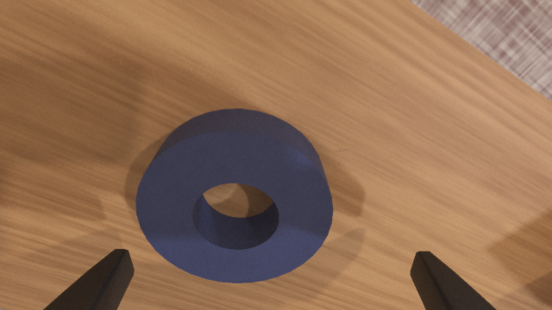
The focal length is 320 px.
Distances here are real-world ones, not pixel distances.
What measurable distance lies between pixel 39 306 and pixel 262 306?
0.12 m

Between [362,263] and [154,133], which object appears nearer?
[154,133]

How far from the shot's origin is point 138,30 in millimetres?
102

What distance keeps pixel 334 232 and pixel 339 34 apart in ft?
0.29

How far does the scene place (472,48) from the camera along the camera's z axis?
4.23 inches

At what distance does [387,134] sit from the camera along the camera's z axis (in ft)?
0.40

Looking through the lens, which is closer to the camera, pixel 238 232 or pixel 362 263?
pixel 238 232

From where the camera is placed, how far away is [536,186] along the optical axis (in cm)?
13.7

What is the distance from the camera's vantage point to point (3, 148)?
12.2 centimetres

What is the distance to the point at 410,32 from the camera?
10.4cm

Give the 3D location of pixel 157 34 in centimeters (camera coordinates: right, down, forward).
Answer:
(-3.8, -3.9, 10.3)

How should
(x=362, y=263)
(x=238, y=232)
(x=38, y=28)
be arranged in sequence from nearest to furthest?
(x=38, y=28) < (x=238, y=232) < (x=362, y=263)

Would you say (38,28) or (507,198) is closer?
(38,28)

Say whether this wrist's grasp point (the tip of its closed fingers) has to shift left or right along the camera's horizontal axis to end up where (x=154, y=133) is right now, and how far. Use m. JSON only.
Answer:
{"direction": "left", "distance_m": 0.045}

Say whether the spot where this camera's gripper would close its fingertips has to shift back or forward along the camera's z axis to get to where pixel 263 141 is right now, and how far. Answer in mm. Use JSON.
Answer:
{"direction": "back", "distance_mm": 22}

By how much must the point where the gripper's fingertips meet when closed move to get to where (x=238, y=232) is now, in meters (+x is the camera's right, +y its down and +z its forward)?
(-0.015, -0.009, 0.010)

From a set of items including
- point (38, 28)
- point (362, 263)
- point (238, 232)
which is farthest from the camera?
point (362, 263)

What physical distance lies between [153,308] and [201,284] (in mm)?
34

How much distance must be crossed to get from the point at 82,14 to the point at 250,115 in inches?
2.40

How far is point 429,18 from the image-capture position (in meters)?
0.10

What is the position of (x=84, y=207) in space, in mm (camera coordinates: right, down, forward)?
(-83, 22, 137)

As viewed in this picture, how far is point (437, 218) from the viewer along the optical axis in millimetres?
145

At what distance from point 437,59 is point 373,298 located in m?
0.13

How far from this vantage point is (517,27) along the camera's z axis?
10.7 centimetres

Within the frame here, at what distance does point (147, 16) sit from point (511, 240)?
184 millimetres

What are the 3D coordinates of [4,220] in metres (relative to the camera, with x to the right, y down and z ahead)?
(-0.119, 0.029, 0.139)

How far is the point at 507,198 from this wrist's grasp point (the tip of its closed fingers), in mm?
107
